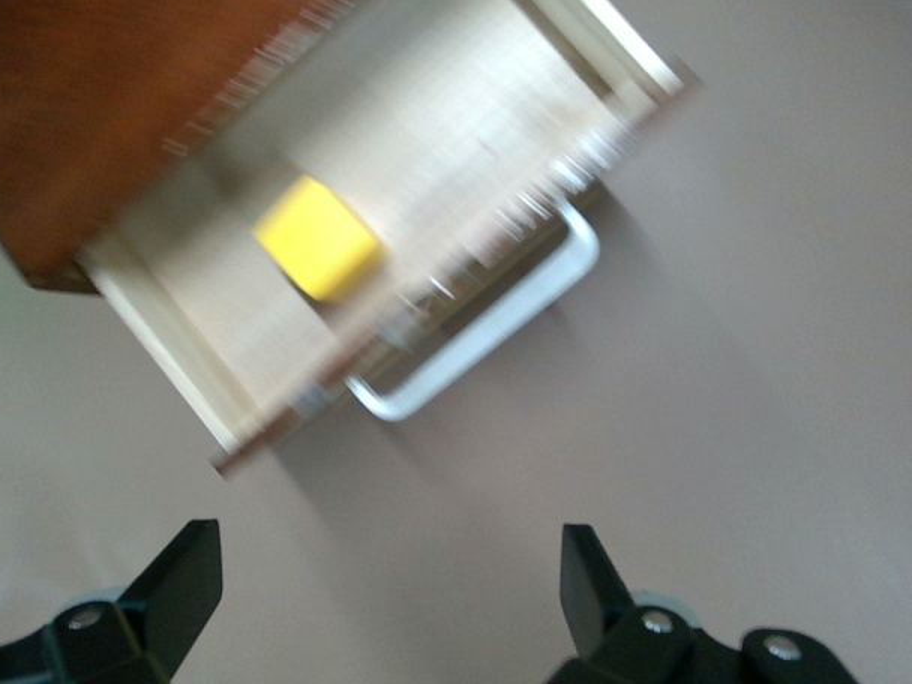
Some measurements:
If image x increased to the left instead, would the x of the white handle minus the x of the yellow block at (309, 230) be positive or negative? Answer: negative
Would shifting the white handle a little to the left in the picture bring it closer to the yellow block at (309, 230) there? Answer: yes
